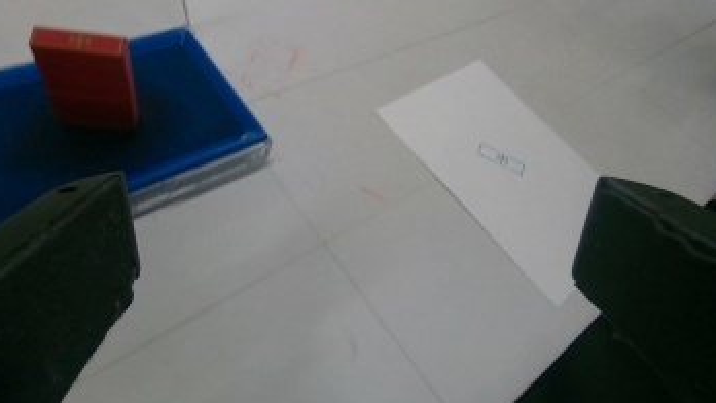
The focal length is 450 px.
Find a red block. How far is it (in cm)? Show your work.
Position in the image: (81, 58)
Edges: (44, 78), (132, 78)
Apparent size = 132 − 44 = 88 px
True size ≈ 3.4 cm
Depth = focal length × true size / apparent size = 450 × 3.4 / 88 = 17.4 cm
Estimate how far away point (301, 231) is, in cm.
21.3
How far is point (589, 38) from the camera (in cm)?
36.5
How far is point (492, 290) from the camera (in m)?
0.223
